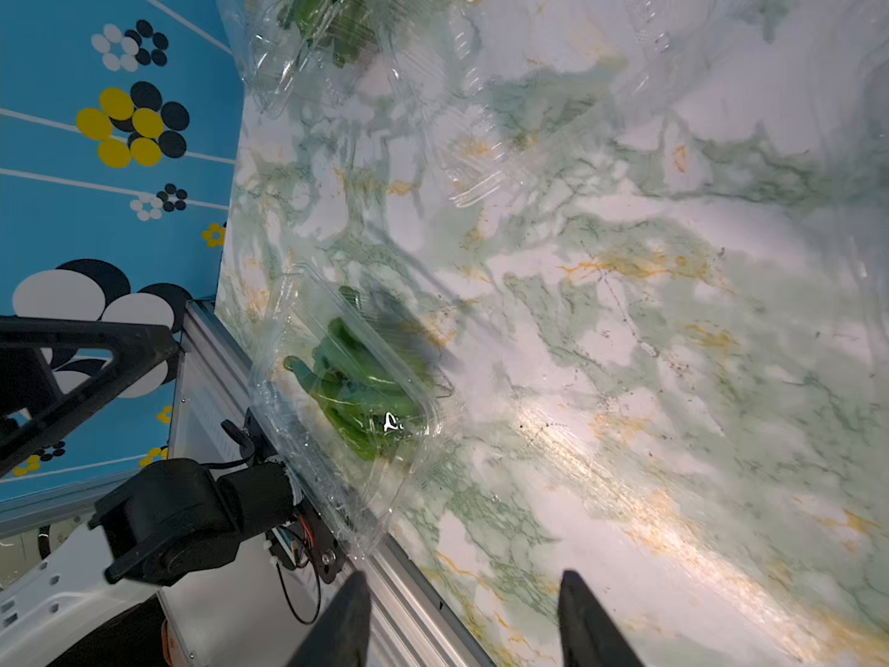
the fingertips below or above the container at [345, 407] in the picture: Below.
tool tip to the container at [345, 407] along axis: 21.0 centimetres.
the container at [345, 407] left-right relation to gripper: Left.
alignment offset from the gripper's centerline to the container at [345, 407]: Left by 8.2 centimetres, then down by 8.6 centimetres.
